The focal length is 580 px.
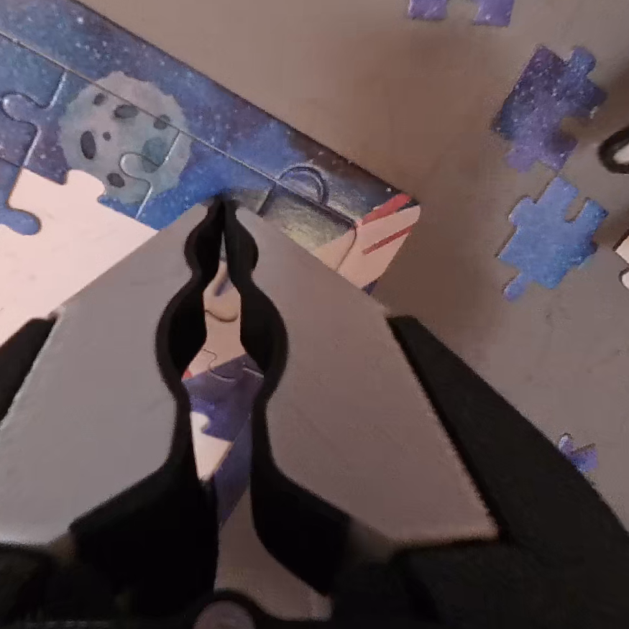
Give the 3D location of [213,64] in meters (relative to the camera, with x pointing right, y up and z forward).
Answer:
(-0.027, 0.066, 0.142)

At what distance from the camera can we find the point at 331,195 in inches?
6.68

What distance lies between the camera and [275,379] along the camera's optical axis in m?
0.094

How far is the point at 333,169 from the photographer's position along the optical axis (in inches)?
6.56

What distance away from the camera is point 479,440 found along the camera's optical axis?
8.1cm

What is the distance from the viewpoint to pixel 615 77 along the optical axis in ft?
0.607

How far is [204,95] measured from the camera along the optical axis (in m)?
0.145

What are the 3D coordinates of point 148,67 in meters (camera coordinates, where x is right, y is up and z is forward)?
(-0.043, 0.063, 0.137)

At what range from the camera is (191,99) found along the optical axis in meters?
0.144

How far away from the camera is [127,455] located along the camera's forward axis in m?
0.072

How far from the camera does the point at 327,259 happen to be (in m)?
0.178

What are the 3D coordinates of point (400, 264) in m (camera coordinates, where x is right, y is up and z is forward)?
(0.025, 0.018, 0.188)
